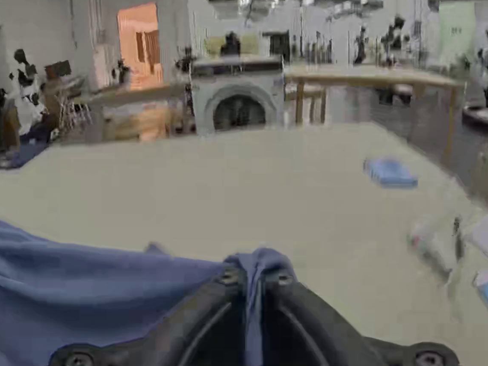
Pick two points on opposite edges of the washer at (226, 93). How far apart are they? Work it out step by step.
Actual size ≈ 58.2 cm
Opposite edges: (192, 97), (283, 89)
Size in pixels = √((283 − 192)² + (97 − 89)²) = 91 px
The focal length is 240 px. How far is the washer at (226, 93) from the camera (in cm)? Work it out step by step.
Depth = focal length × actual size ÷ size in pixels = 240 × 58.2 ÷ 91 = 153.5 cm
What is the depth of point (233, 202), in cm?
58.7
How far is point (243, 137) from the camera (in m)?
1.000
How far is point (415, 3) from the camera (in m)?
4.523
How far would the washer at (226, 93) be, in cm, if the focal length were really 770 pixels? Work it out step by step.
Depth = focal length × actual size ÷ size in pixels = 770 × 58.2 ÷ 91 = 492.5 cm
